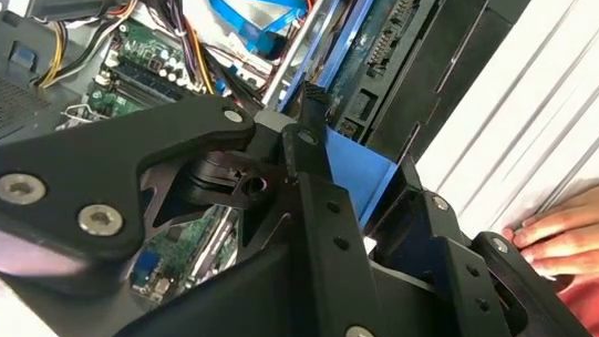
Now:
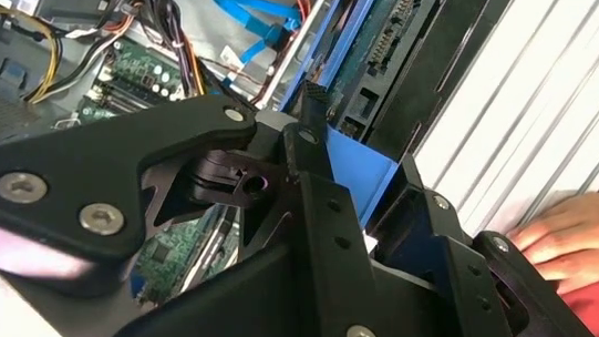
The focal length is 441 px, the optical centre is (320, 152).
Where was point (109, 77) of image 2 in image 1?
[115, 62]
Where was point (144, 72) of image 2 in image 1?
[151, 56]
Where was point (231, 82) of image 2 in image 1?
[238, 69]
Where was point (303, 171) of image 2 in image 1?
on the gripper
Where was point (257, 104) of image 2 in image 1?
[264, 94]
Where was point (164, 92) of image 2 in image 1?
[171, 77]
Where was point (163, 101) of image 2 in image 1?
[170, 87]
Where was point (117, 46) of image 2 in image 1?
[123, 28]
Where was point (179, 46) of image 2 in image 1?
[182, 34]
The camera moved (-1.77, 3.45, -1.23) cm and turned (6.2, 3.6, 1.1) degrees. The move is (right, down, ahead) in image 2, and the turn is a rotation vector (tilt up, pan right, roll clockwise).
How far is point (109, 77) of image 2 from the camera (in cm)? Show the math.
Same point in image 1: (115, 62)
Lens distortion: small
Corrected for the turn = (115, 62) rotated by (-6.2, -3.6, -1.1) degrees = (83, 113)
Shift in y = 113 - 77 = 36 px
Pixels from centre = 113 - 152 = -39 px
Depth = (focal length * move down - pixels from centre * move ahead) / shift = (441 * 3.45 - (-39) * (-1.23)) / 36 = (1521.45 - 47.97) / 36 = 1473.48 / 36 = 40.9 cm
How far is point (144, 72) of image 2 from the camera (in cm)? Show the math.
Same point in image 1: (151, 56)
Lens distortion: small
Corrected for the turn = (151, 56) rotated by (-6.2, -3.6, -1.1) degrees = (120, 107)
Shift in y = 107 - 72 = 35 px
Pixels from centre = 107 - 152 = -45 px
Depth = (focal length * move down - pixels from centre * move ahead) / shift = (441 * 3.45 - (-45) * (-1.23)) / 35 = (1521.45 - 55.35) / 35 = 1466.1 / 35 = 41.9 cm
